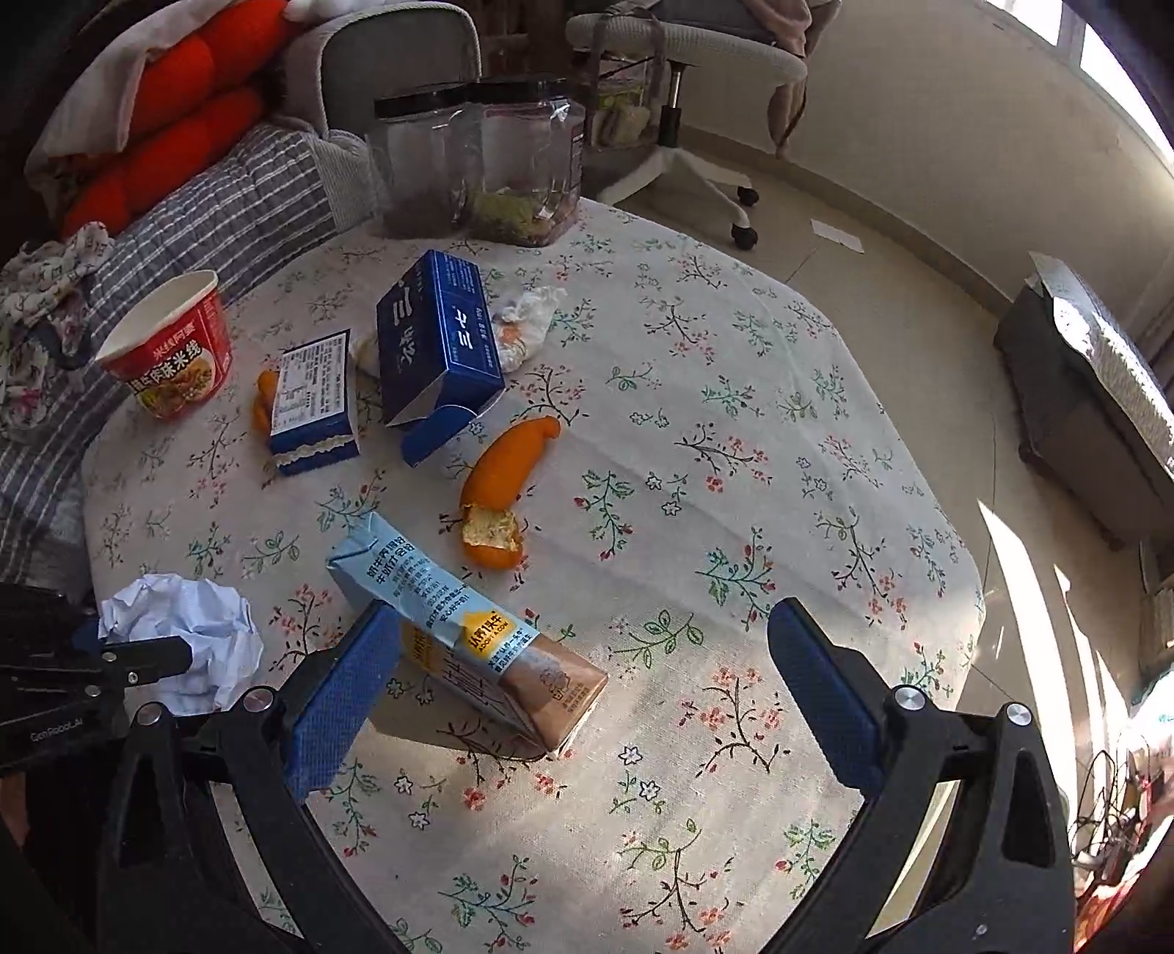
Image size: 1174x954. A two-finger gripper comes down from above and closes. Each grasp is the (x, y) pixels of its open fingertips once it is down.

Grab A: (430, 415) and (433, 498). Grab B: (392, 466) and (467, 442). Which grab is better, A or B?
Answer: A

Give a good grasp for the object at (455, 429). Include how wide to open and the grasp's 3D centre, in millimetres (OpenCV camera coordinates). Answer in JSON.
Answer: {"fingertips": [[373, 443], [525, 459]], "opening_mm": 87, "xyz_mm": [-74, -15, 227]}

